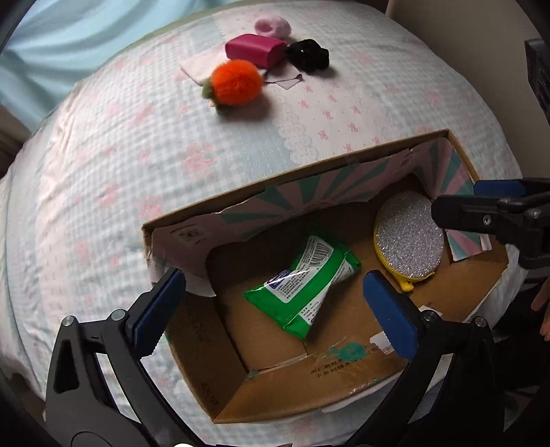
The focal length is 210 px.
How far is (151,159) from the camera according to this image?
0.886 ft

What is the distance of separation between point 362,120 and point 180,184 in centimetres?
27.2

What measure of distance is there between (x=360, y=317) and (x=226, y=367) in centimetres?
15.0

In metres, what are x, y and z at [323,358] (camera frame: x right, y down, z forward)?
(0.045, 0.136, 0.157)

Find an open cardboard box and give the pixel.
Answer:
(309, 395)

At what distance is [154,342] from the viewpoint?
0.07 metres

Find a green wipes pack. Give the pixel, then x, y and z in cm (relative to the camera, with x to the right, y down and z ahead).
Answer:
(302,292), at (2.5, 7.3, 17.9)

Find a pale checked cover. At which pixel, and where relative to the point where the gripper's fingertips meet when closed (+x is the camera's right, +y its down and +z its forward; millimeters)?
(103, 165), offset (-297, -113, 142)

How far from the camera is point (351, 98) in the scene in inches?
11.25

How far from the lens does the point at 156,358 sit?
193 mm

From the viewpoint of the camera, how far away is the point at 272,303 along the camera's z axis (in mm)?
177

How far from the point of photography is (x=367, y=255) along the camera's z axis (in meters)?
0.22

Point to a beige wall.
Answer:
[498, 51]

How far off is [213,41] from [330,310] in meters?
0.54

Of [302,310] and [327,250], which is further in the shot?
[327,250]

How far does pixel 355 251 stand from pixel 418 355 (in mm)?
179

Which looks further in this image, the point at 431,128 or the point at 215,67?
the point at 215,67

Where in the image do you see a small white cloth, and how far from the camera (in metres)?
(199,65), 0.318 metres

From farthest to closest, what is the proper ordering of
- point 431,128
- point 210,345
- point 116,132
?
point 116,132
point 431,128
point 210,345

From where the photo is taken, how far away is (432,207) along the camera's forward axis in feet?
0.31

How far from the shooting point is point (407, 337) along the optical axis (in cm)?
6.1

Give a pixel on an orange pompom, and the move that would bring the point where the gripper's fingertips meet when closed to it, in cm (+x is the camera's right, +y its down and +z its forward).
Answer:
(235, 82), offset (-5.1, -20.3, 11.0)

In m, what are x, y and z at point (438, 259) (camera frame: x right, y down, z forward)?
(0.201, 0.061, 0.198)
